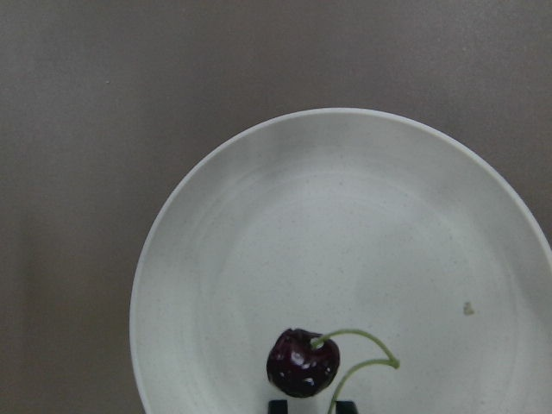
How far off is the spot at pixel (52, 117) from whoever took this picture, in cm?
27.8 cm, roughly.
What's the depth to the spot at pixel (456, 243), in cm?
The spot at pixel (456, 243) sits about 19.9 cm away.
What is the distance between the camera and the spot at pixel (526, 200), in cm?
I'd say 19.9 cm.
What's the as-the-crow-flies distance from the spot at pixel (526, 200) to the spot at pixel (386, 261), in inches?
Just about 3.0 in.
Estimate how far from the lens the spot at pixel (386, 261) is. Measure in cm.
About 20.6 cm from the camera.
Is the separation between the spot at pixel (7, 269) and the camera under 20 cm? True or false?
False
